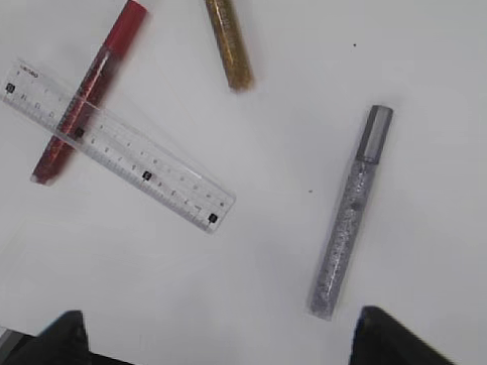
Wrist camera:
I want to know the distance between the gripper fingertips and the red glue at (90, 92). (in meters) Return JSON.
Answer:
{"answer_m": 0.230}
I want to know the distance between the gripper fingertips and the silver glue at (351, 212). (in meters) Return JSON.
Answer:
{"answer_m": 0.186}
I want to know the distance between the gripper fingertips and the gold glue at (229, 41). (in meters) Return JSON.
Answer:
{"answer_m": 0.212}
